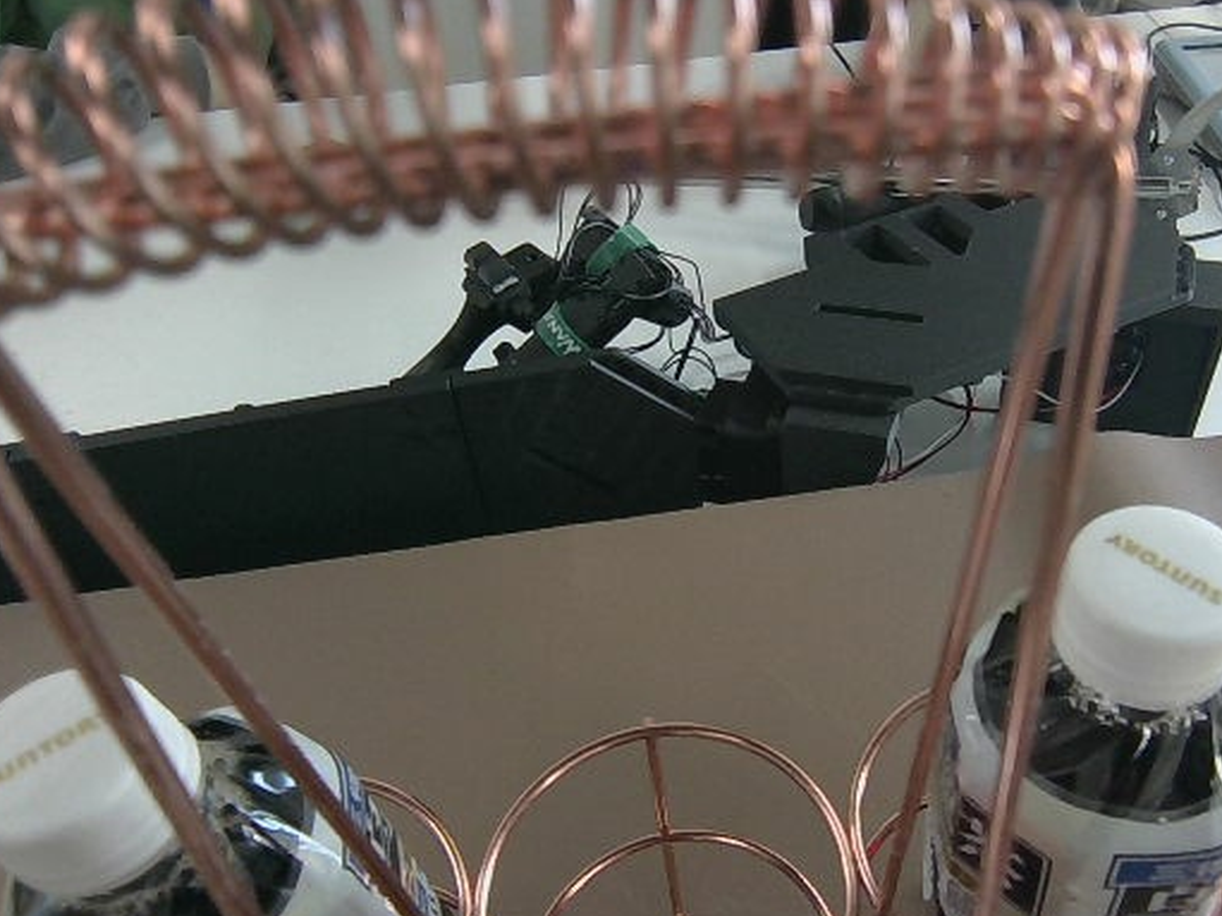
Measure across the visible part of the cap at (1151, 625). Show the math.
Actual size ≈ 3.4 cm
Edges: (1132, 707), (1179, 509)
Apparent size = √((1179 - 1132)² + (707 - 509)²) = 204 px
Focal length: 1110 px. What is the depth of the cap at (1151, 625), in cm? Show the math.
Depth = focal length · actual size / apparent size = 1110 · 3.4 / 204 = 18.5 cm
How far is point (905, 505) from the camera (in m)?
0.487
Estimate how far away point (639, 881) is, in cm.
37.1
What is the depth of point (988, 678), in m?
0.211
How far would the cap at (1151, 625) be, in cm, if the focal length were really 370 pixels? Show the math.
Depth = focal length · actual size / apparent size = 370 · 3.4 / 204 = 6.2 cm
